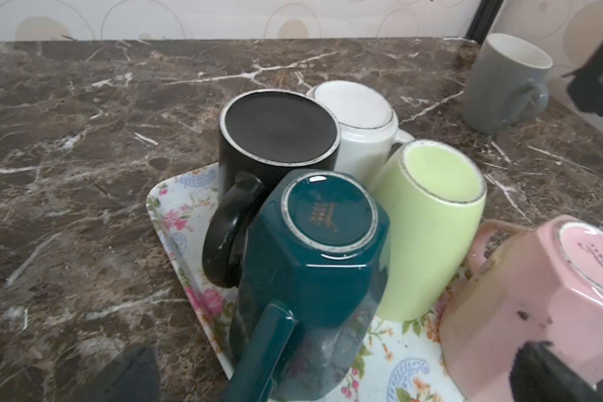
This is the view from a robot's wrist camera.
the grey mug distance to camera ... 432 millimeters
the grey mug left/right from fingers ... 206 millimeters right
